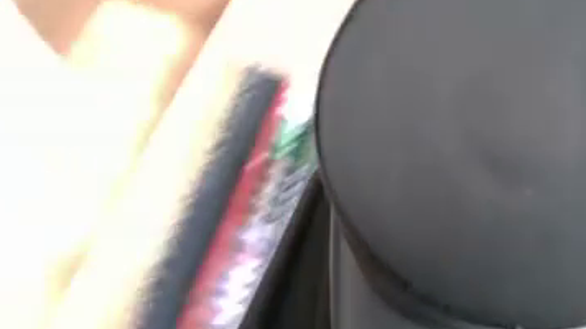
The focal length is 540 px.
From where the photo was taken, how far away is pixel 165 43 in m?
0.977

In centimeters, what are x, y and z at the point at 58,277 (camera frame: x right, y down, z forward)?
(-30.5, 15.1, 76.3)

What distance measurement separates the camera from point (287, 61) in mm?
1037

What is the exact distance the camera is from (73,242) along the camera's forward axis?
79.2 cm

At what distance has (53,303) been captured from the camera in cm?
73.4

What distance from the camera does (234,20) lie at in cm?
84.1

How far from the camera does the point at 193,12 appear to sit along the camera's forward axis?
0.998 m

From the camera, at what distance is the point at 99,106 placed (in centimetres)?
89.2

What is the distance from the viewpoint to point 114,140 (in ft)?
2.862

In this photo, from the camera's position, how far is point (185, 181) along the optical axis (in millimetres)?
841
